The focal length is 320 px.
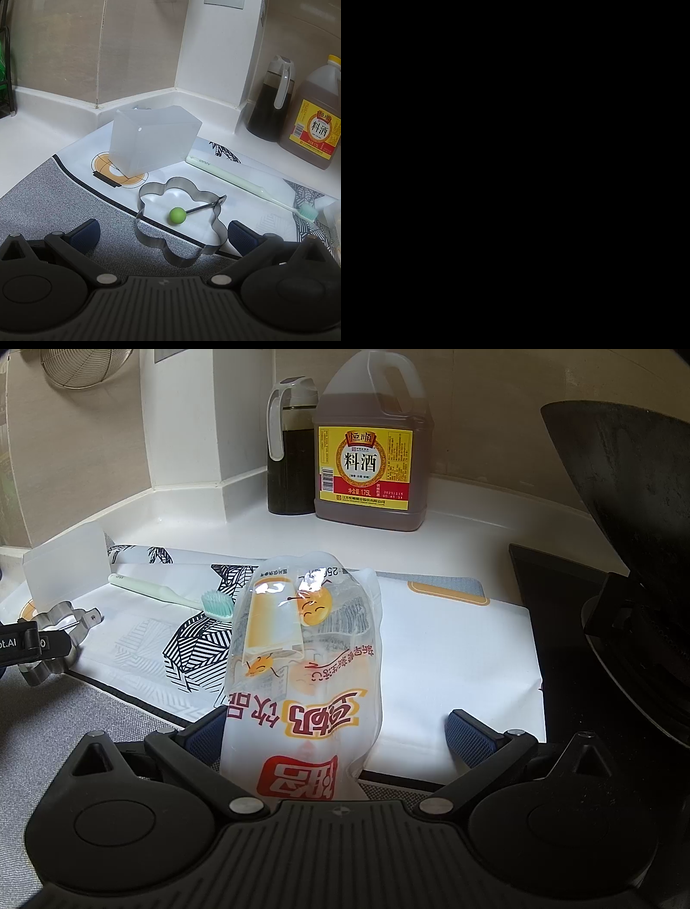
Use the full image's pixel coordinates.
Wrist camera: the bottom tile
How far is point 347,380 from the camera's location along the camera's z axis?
0.948 feet

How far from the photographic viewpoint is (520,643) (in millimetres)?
179

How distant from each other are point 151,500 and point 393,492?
360 mm

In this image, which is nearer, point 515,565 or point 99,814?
point 99,814

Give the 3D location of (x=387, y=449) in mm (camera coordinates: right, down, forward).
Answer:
(47, -206, 312)

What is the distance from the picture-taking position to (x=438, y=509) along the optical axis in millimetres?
437

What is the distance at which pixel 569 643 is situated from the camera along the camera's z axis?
0.204m

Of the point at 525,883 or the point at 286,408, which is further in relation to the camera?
the point at 286,408

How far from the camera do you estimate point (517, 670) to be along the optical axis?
6.32 inches

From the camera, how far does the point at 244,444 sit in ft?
1.274

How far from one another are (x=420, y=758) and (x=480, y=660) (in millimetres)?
71

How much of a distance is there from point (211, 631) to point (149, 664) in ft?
0.160

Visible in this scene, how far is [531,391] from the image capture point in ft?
0.957

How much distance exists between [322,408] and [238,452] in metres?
0.140

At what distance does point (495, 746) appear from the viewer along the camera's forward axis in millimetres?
89

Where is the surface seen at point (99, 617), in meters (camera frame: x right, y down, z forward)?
(-0.205, -0.016, 0.215)

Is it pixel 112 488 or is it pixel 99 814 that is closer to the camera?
pixel 99 814
